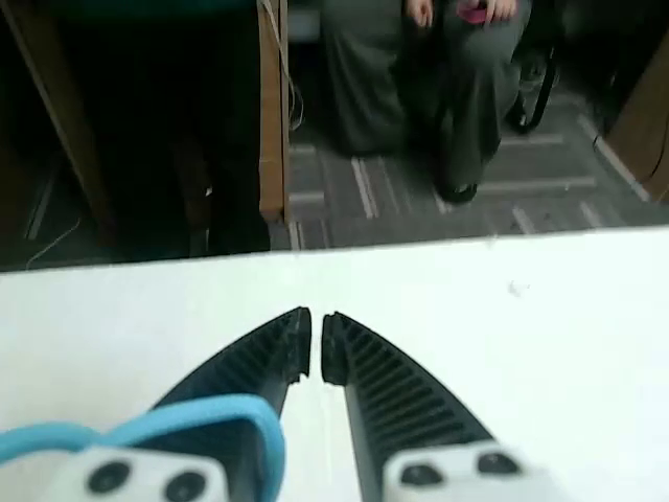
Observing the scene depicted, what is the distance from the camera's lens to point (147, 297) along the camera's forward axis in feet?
1.085

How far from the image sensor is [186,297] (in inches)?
13.13

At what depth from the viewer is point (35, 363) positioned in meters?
0.294

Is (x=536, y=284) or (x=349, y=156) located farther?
(x=349, y=156)

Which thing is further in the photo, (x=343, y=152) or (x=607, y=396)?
(x=343, y=152)

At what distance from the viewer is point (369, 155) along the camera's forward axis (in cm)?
161.6

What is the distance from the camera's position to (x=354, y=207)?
4.772ft

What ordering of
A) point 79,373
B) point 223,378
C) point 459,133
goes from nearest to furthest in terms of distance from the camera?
point 223,378, point 79,373, point 459,133

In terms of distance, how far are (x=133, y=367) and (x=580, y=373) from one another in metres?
0.303

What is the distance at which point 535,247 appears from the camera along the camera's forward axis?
1.329 ft

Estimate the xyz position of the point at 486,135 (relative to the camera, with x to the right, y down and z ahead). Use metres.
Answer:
(0.416, -0.337, 1.375)

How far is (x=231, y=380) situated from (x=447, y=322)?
0.880ft

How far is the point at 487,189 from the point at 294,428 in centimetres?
138.1

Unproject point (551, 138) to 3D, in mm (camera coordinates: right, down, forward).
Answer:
(757, -411, 1725)

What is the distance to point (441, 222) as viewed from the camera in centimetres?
143.3

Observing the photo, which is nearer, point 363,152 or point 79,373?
point 79,373

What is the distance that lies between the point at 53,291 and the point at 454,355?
28.3cm

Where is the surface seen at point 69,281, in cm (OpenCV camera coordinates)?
(-19.4, 2.2, 33.4)

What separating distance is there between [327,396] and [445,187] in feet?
4.225

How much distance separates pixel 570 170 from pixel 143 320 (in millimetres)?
1613

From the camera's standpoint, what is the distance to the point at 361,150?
5.254 ft

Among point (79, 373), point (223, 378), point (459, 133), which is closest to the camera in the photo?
point (223, 378)

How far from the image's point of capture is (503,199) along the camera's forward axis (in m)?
1.511
